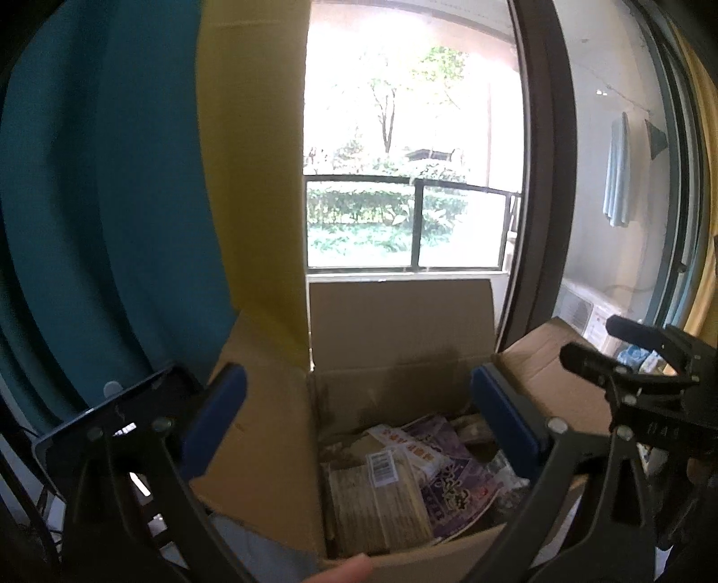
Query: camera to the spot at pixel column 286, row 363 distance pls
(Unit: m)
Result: Roughly 0.283 m
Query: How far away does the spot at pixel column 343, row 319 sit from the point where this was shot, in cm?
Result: Roughly 34.5 cm
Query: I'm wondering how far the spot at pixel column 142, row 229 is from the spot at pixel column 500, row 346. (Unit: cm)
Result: Roughly 52.4 cm
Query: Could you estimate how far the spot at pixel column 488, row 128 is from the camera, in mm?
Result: Roughly 1635 mm
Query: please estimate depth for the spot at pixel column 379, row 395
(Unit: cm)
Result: Roughly 35.5 cm
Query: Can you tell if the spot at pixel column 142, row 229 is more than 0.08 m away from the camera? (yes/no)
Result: Yes
